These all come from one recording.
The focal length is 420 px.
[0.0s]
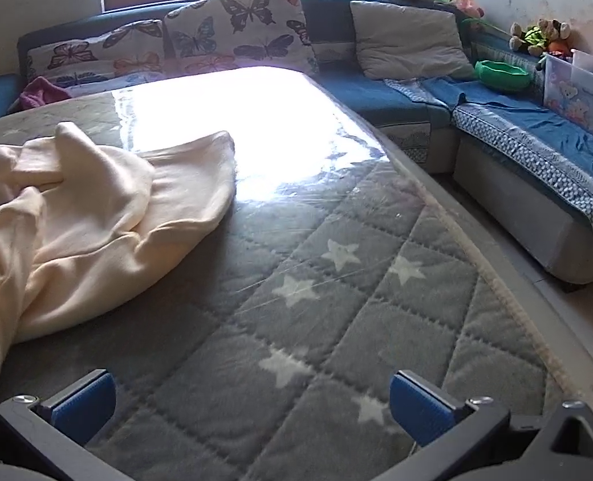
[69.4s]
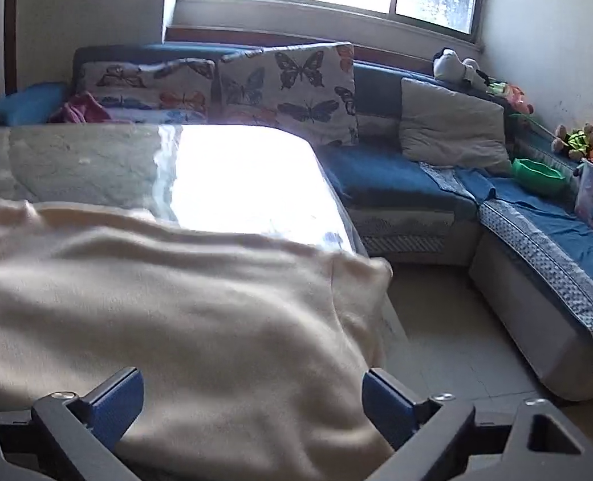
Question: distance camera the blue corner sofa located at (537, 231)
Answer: around 128.2 cm

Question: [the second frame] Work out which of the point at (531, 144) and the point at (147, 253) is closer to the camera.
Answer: the point at (147, 253)

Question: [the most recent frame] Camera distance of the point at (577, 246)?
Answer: around 123.1 cm

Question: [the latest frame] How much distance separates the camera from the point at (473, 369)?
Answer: around 118.5 cm

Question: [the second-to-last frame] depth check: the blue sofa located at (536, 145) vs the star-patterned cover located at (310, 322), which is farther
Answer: the blue sofa

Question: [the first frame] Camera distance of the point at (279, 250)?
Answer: around 23.9 cm

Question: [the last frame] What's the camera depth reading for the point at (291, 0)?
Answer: around 237.9 cm

